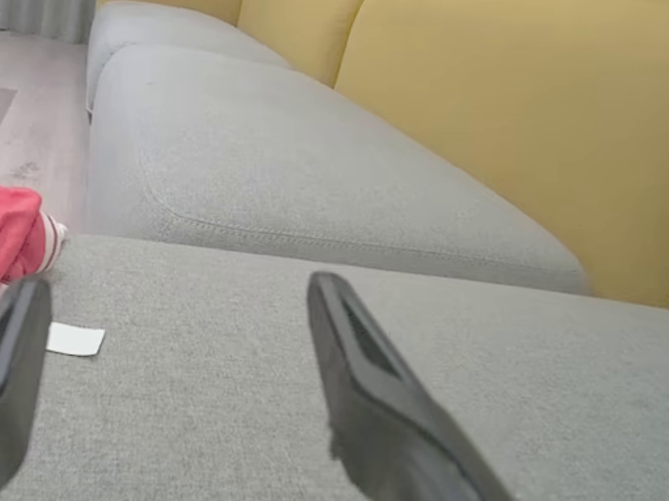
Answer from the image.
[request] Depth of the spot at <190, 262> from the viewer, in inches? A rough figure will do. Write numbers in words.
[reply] Eighteen inches.
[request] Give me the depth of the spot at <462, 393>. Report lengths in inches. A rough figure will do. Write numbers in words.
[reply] Fourteen inches.
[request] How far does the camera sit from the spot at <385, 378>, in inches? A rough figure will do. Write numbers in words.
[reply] Three inches.
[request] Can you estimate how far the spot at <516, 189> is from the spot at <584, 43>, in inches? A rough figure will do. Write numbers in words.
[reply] Nine inches.
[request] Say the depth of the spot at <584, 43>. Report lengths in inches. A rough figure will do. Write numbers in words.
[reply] Thirty-nine inches.
